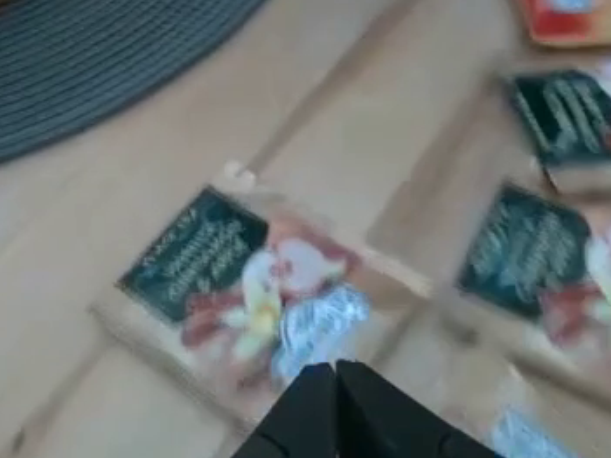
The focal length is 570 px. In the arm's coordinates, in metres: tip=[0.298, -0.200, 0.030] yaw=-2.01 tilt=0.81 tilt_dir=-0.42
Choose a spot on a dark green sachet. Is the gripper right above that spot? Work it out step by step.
Dark green sachet: at (244, 289)
Where the gripper would land: (320, 417)
Error right in the picture ≈ -0.021 m
Error up in the picture ≈ 0.037 m
Picture right, in the arm's axes = (cos(yaw), sin(yaw)) = (cos(-2.01), sin(-2.01)) = (-0.425, -0.905)
Picture up, in the arm's axes = (-sin(yaw), cos(yaw)) = (0.905, -0.425)
Move = error right * picture right + error up * picture up = -0.021 * (-0.425, -0.905) + 0.037 * (0.905, -0.425) = (0.042, 0.003) m
New position = tip + move = (0.298, -0.200) + (0.042, 0.003) = (0.340, -0.197) m
Length of the move = sqrt(0.042^2 + 0.003^2) = 0.042 m
Lined up (within 0.02 m)? 0.042 >= 0.02, so no
